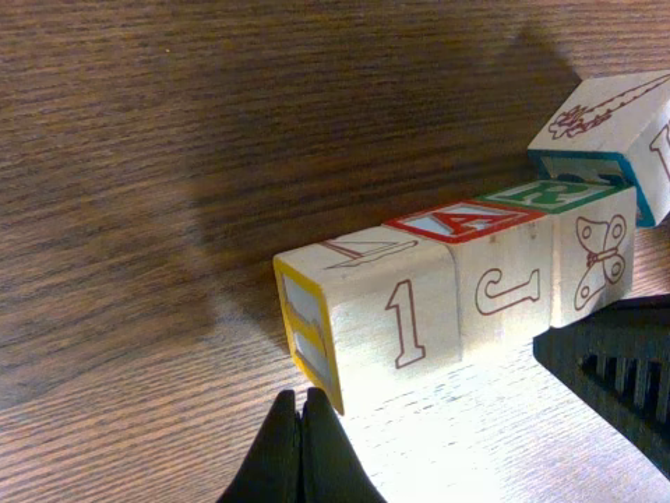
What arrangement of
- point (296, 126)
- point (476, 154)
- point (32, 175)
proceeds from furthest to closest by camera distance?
point (476, 154) → point (296, 126) → point (32, 175)

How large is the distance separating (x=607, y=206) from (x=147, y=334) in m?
0.114

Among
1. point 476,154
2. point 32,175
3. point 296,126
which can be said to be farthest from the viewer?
point 476,154

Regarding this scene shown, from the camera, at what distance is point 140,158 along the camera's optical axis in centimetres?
9.4

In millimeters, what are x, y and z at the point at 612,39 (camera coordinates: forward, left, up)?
(149, -88, 67)

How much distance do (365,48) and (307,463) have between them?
3.68 inches

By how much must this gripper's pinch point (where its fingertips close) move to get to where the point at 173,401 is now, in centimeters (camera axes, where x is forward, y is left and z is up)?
(1.3, 3.2, -0.3)

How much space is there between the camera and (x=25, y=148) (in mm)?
84

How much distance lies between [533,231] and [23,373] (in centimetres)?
11.6

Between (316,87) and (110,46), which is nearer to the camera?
(110,46)

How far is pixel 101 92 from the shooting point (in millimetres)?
88

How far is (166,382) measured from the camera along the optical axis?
0.107 meters

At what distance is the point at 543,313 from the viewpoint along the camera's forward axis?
11.2 centimetres

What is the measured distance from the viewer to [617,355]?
119 millimetres

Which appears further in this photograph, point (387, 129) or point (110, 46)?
point (387, 129)

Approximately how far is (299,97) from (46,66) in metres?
0.052

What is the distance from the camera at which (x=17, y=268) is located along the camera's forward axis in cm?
8.8

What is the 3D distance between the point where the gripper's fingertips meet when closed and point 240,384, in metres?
0.027

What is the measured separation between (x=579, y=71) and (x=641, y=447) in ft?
0.358

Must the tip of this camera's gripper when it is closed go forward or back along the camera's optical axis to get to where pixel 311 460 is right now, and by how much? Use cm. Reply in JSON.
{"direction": "back", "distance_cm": 2.9}

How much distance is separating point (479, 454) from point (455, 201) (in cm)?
9.3

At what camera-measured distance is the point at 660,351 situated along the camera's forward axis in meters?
0.108

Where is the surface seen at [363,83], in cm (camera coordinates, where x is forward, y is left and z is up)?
(11.3, -0.7, 4.2)

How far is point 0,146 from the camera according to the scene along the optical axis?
0.082m

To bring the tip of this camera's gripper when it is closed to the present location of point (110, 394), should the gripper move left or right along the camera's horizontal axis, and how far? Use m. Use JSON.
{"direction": "left", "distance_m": 0.045}

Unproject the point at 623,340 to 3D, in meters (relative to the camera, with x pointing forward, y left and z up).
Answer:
(0.116, -0.071, -0.022)

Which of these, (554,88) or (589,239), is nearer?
(589,239)
